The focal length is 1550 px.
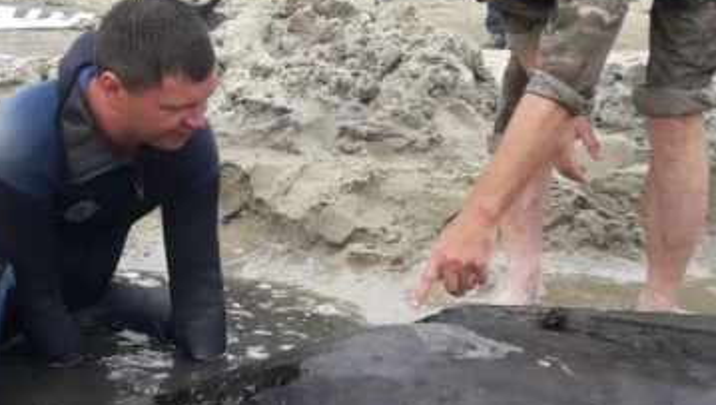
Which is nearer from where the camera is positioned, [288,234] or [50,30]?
[288,234]

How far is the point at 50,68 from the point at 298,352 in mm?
2853

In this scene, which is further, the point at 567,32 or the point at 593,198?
the point at 593,198

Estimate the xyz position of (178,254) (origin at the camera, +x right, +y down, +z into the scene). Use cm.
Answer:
(-45, 13, 388)

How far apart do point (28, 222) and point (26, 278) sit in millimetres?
169

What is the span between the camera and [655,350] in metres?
3.22

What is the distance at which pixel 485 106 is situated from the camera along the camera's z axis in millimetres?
5827

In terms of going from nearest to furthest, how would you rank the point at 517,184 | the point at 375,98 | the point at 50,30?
the point at 517,184
the point at 375,98
the point at 50,30

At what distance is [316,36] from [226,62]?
37 cm

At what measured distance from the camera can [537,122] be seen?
10.2 feet

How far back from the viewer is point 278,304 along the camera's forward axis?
15.4 ft

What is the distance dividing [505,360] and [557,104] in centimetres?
54

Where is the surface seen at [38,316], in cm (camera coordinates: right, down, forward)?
(-79, 28, 381)

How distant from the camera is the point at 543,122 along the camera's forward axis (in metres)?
3.09

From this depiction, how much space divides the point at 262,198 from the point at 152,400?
4.98ft

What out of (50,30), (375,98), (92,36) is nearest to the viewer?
(92,36)

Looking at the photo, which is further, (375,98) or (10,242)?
(375,98)

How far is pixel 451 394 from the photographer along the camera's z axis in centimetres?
315

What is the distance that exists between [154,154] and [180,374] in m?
0.62

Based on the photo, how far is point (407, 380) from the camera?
3213mm

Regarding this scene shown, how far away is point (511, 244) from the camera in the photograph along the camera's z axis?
4320 millimetres

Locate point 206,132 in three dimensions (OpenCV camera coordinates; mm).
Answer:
(-367, -169, 3736)

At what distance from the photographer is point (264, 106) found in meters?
5.55
